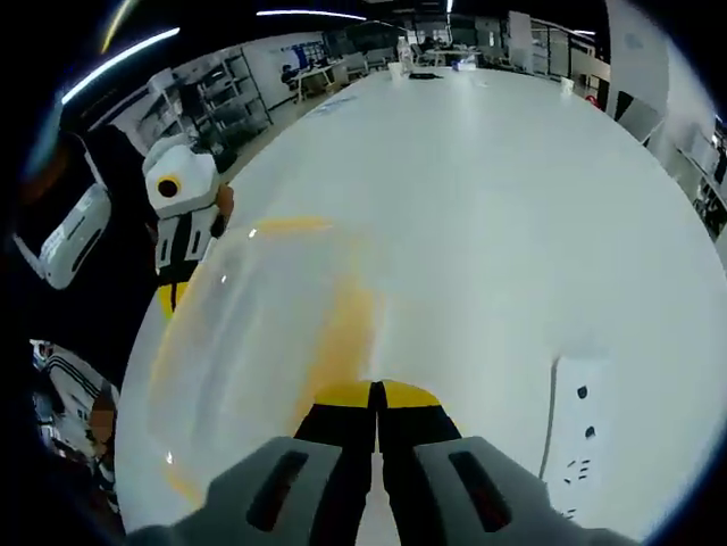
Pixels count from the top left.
Tell me the distance between pixel (436, 363) and pixel (475, 149). Report lengths in cm. Format: JSON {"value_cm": 32.8}
need distance pixel (233, 140) to pixel (549, 178)
Report lengths in cm. Format: JSON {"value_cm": 473.7}
camera to pixel (475, 149) distance pls
Report lengths in cm. Format: JSON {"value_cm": 32.0}
Note to self: check how much farther pixel (233, 140) is from the camera than pixel (232, 448). Report lengths in cm. Format: JSON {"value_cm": 310.7}
